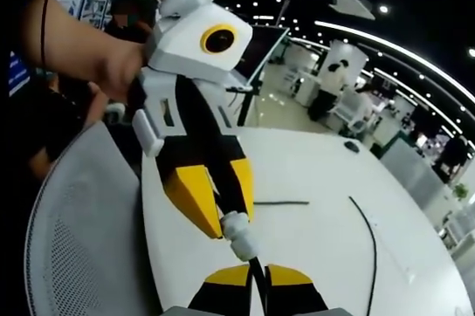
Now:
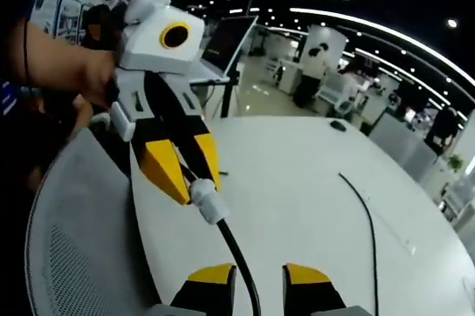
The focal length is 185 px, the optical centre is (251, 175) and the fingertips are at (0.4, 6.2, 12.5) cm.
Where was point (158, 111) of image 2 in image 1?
[190, 127]
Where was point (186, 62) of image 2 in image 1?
[224, 71]
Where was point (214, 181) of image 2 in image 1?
[248, 213]
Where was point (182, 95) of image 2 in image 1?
[218, 109]
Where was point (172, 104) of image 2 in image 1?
[206, 119]
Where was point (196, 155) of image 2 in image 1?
[230, 184]
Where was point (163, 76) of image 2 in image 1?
[198, 83]
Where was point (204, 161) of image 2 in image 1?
[240, 192]
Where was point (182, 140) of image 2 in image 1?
[215, 164]
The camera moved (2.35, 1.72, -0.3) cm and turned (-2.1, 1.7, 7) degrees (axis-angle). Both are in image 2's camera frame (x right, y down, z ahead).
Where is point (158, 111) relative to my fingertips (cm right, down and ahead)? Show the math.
In image 1: (190, 127)
Lens distortion: too large to triangulate
Depth: about 14.0 cm
Right of the camera: about -8.2 cm
Down from the camera: about -5.7 cm
From the fingertips = (right, down, depth) - fingertips = (-8.2, -5.7, 14.0) - (0.4, 6.2, 12.5) = (-8.6, -11.9, 1.5) cm
Between the fingers? no
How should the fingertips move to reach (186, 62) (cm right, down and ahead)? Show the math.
In image 1: (224, 71)
Lens distortion: too large to triangulate
Depth: about 15.0 cm
Right of the camera: about -6.5 cm
Down from the camera: about -11.3 cm
From the fingertips = (right, down, depth) - fingertips = (-6.5, -11.3, 15.0) - (0.4, 6.2, 12.5) = (-6.9, -17.5, 2.5) cm
Between the fingers? no
